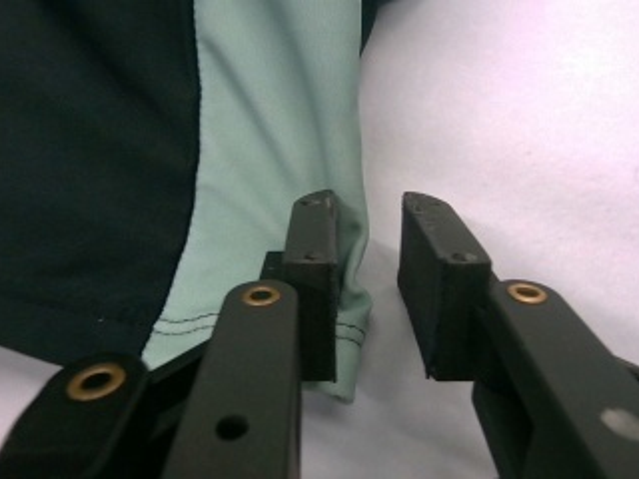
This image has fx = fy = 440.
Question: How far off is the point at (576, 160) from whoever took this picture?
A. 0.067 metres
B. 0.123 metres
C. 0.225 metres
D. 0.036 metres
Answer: B.

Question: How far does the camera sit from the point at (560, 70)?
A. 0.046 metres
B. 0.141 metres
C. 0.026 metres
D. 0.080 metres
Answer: B.

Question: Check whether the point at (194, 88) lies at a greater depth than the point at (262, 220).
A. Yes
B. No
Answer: A.

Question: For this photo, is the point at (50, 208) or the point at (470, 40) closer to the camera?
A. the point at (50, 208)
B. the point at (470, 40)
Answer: A.

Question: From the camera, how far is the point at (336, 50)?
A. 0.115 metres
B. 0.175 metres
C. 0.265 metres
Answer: A.

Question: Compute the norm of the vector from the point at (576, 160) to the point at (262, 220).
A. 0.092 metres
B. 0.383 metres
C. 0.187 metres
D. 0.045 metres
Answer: A.

